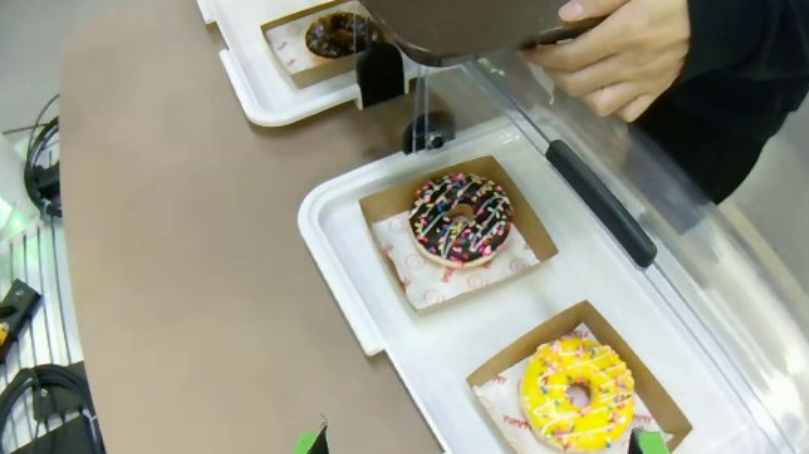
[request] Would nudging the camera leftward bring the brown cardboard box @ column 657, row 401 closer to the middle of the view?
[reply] no
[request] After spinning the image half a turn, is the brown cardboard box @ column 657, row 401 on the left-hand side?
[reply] yes
